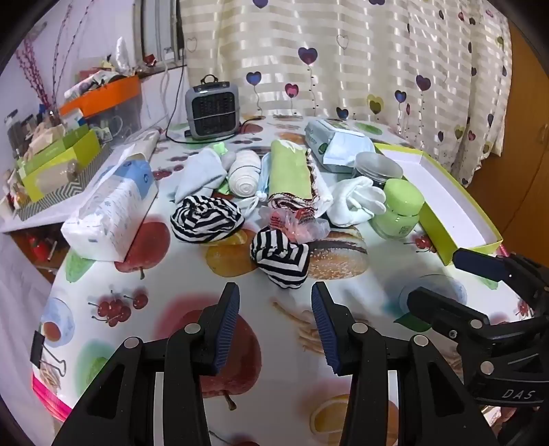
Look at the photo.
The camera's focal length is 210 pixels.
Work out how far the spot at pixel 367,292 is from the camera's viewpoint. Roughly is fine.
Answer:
Around 7 in.
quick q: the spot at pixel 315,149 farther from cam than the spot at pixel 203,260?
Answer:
Yes
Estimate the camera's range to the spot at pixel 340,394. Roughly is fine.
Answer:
Approximately 5 in.
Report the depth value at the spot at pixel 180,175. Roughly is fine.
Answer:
I'd say 13 in.
